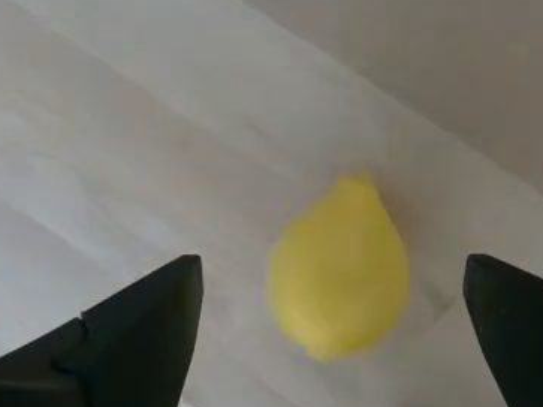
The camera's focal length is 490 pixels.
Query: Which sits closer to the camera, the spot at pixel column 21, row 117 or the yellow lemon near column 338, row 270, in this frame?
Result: the yellow lemon near column 338, row 270
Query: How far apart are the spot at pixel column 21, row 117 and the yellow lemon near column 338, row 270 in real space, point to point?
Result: 15.4 cm
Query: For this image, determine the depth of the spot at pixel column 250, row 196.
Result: 17.7 cm
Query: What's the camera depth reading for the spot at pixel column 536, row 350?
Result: 8.0 cm
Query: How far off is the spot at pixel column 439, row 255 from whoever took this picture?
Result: 15.6 cm
